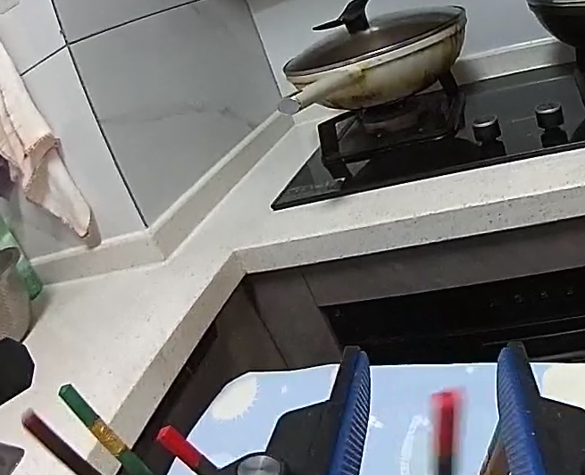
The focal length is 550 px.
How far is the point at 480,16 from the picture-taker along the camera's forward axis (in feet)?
3.405

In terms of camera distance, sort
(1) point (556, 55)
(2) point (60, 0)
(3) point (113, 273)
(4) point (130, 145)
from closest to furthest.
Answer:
(2) point (60, 0), (4) point (130, 145), (3) point (113, 273), (1) point (556, 55)

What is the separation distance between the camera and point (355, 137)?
3.101 feet

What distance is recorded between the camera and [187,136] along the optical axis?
37.97 inches

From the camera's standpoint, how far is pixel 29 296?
3.109 feet

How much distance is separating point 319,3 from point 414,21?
39.9 cm

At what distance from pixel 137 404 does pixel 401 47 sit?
1.968 feet

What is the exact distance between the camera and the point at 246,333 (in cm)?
78.3

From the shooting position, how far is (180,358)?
0.646m

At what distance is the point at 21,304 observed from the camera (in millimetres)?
827

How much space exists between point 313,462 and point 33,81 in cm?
85.3

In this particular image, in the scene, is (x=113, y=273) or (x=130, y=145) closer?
(x=130, y=145)

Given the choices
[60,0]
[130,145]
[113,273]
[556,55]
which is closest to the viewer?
[60,0]

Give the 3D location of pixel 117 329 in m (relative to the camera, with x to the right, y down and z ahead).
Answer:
(-0.238, 0.120, 0.709)

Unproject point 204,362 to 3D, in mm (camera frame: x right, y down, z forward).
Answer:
(-115, 155, 681)

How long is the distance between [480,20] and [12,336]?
1.056m

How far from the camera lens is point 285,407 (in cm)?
51.7

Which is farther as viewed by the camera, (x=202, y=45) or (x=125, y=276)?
(x=202, y=45)

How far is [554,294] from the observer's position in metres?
0.657

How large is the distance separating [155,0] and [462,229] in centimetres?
67.5

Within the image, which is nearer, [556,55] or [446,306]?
[446,306]

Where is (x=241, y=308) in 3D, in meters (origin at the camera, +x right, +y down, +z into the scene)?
(-0.074, 0.099, 0.783)

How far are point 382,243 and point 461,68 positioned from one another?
59.0 centimetres
